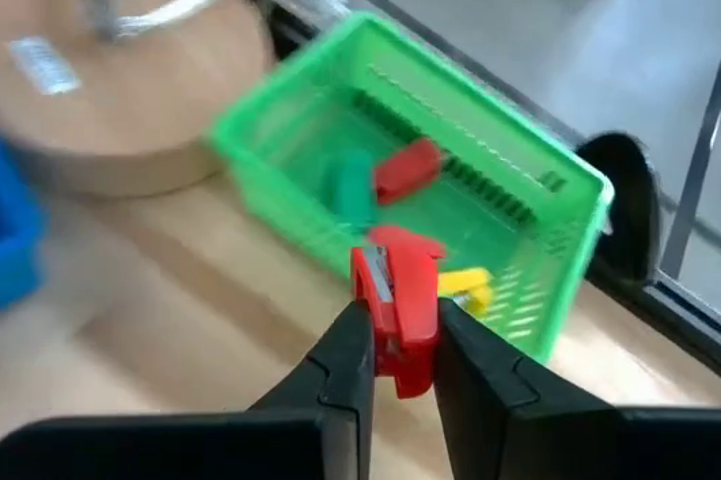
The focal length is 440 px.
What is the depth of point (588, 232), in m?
0.19
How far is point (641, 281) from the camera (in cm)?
22.7
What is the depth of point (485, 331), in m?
0.09
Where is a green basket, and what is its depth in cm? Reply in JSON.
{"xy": [363, 94], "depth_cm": 24.4}
